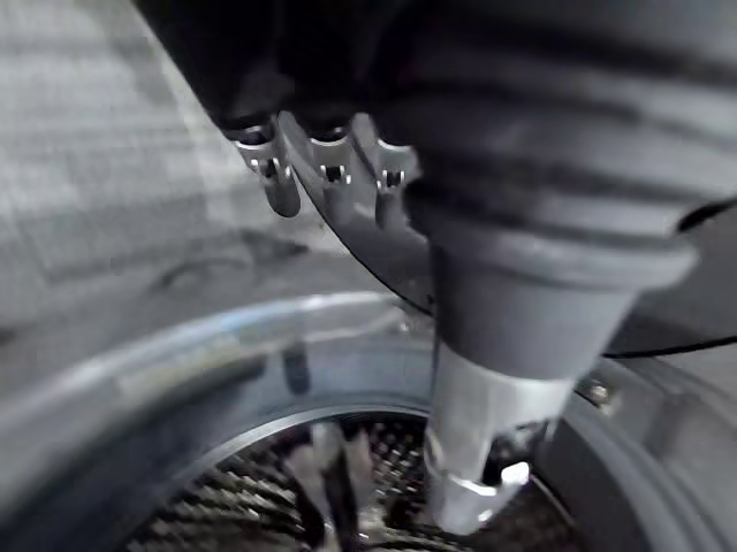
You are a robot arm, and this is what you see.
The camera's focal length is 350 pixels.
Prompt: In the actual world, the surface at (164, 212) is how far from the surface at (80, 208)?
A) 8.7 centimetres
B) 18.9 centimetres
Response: A)

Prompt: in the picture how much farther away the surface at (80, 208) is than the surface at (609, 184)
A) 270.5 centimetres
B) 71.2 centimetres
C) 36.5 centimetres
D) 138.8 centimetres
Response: C)

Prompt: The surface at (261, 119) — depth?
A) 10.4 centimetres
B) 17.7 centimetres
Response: A)

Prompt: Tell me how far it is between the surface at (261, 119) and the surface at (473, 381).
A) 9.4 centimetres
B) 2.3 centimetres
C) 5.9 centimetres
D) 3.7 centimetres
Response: A)

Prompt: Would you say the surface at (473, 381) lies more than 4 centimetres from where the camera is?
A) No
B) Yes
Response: B)

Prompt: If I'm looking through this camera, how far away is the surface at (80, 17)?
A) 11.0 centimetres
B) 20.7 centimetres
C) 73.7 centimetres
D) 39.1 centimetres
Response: D)

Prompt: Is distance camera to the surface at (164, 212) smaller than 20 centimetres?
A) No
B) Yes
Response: A)

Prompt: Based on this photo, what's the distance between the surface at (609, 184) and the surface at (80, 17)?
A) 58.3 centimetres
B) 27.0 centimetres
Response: A)

